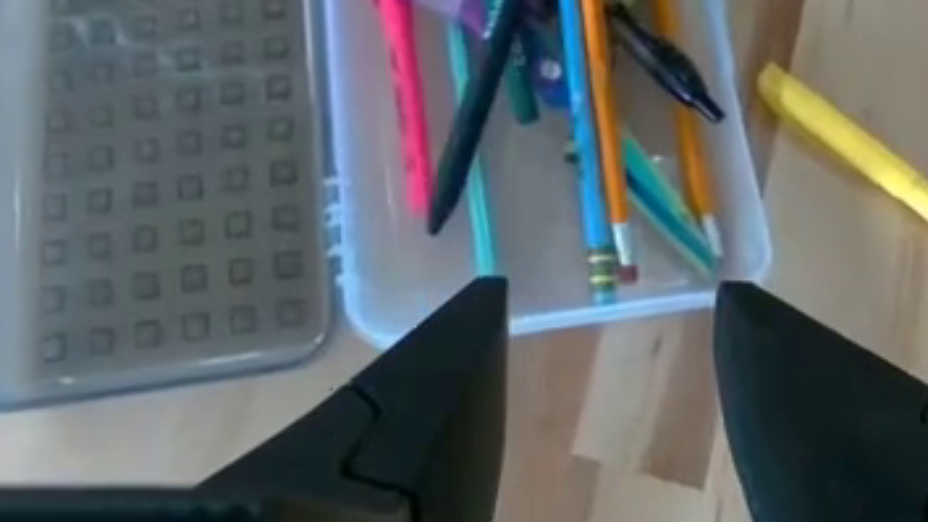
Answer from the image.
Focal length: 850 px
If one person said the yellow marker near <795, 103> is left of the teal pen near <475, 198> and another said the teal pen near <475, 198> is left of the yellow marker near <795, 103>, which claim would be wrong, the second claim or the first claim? the first claim
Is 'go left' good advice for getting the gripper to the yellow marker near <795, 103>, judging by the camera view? no
